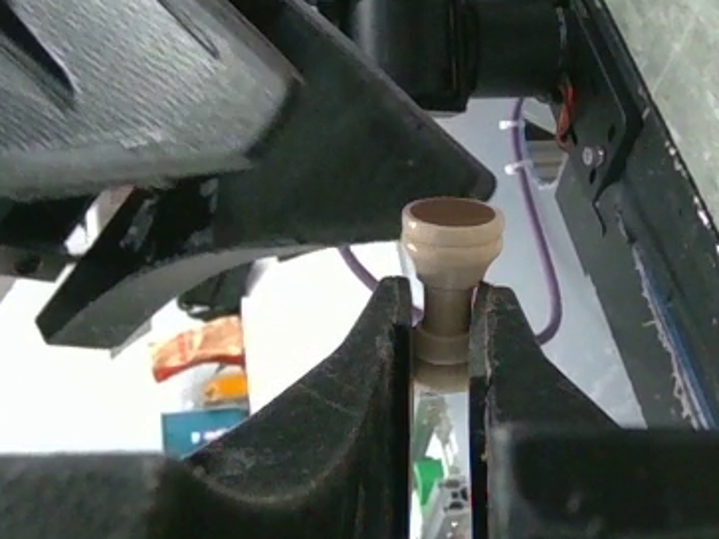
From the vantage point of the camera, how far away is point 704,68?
36.7 centimetres

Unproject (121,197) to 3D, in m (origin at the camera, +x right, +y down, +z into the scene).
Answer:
(-0.055, -0.018, 0.214)

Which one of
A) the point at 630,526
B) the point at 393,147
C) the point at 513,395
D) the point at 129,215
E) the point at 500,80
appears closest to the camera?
the point at 630,526

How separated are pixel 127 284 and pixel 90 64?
9.1cm

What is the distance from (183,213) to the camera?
196 mm

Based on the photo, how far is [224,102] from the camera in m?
0.11

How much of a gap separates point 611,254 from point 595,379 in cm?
8.3

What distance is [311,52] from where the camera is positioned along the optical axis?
0.590 ft

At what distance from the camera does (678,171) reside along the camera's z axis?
0.39 metres

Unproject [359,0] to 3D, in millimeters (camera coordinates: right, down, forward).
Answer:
(0, -142, 448)

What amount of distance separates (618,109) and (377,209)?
1.004ft

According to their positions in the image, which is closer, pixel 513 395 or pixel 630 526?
pixel 630 526

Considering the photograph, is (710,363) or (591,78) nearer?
(710,363)

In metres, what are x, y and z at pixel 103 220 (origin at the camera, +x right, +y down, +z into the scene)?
(-0.061, -0.012, 0.220)

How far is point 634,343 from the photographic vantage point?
45.0cm

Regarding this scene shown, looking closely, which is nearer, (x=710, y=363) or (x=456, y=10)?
(x=710, y=363)

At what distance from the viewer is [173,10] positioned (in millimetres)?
115

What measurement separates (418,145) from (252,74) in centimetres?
6.0

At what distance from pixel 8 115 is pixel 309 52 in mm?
68

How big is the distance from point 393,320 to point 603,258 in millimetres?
386

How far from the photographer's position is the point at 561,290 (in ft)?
1.79

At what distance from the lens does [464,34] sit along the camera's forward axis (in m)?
0.47

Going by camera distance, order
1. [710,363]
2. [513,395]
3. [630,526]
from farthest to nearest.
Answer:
[710,363]
[513,395]
[630,526]
